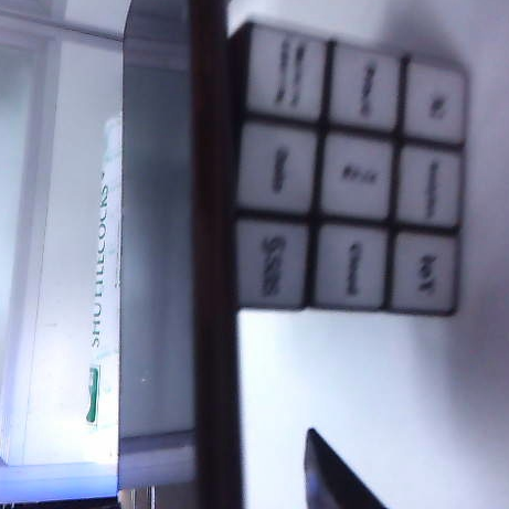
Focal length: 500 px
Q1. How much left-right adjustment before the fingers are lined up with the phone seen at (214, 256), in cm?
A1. 1.2 centimetres to the right.

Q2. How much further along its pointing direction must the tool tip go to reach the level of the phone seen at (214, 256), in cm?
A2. 1.1 centimetres.

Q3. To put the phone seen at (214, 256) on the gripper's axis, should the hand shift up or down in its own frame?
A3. Up.

